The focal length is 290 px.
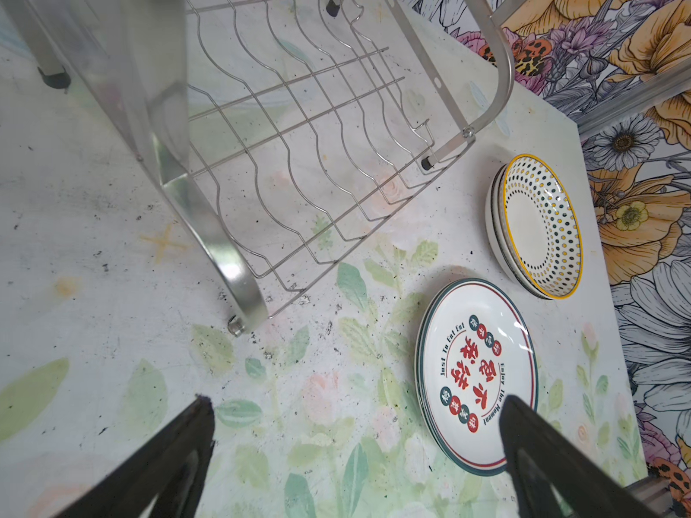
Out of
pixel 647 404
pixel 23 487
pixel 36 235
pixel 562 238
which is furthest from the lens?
pixel 647 404

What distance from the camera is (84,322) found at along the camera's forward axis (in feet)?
0.689

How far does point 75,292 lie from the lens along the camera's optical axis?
0.692 ft

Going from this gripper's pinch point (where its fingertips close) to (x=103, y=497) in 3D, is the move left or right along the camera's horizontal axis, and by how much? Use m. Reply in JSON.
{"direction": "left", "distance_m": 0.055}

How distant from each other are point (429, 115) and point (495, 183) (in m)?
0.135

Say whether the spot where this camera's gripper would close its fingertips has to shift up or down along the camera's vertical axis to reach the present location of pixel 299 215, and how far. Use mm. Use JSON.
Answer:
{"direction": "up", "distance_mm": 90}

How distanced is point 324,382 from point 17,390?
0.664 feet

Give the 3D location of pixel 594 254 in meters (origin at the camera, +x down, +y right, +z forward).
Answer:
(-0.010, 0.532, 0.589)

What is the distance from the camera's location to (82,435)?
199 millimetres

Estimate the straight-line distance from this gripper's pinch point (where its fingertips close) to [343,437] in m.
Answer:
0.207

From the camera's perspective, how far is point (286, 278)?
0.916 feet

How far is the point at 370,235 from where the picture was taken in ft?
1.067

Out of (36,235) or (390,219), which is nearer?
(36,235)

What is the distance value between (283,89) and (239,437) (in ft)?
1.035

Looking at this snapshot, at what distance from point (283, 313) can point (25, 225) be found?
184mm

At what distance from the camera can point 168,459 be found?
7.7 cm

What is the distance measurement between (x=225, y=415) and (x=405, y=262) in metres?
0.230

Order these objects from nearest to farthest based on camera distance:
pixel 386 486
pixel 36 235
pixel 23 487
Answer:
pixel 23 487, pixel 36 235, pixel 386 486

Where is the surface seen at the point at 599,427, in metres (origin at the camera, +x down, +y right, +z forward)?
(0.260, 0.420, 0.464)

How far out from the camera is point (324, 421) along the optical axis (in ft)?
0.882

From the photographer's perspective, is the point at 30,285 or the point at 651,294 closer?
the point at 30,285

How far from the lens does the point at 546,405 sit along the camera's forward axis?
41.5 centimetres

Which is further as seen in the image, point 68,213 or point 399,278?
point 399,278

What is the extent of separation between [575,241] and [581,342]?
172 millimetres

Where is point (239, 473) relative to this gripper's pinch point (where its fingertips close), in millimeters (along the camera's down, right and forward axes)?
(107, -86, 136)

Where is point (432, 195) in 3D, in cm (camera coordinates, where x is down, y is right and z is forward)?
(-8.2, 12.0, 39.2)

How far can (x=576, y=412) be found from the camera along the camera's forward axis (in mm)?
445
